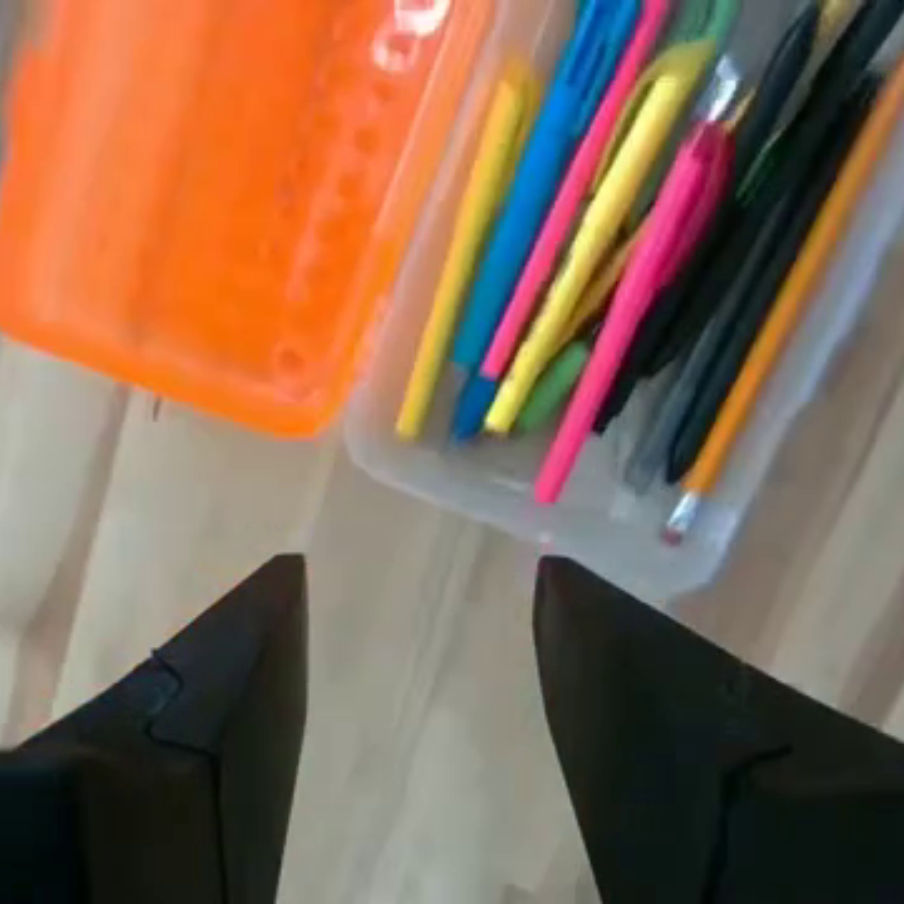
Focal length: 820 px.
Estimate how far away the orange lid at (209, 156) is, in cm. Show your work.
Physical size ≈ 14.3 cm
Edges: (13, 87), (411, 228)
Apparent size = sqrt((411 - 13)^2 + (228 - 87)^2) = 422 px
Distance = focal length * physical size / apparent size = 820 * 14.3 / 422 = 27.8 cm
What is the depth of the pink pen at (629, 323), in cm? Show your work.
Physical size ≈ 13.1 cm
Edges: (546, 503), (720, 127)
Apparent size = sqrt((720 - 546)^2 + (503 - 127)^2) = 414 px
Distance = focal length * physical size / apparent size = 820 * 13.1 / 414 = 25.9 cm
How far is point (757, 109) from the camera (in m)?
0.247
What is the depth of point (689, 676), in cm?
7.2
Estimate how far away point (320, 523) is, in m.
0.321
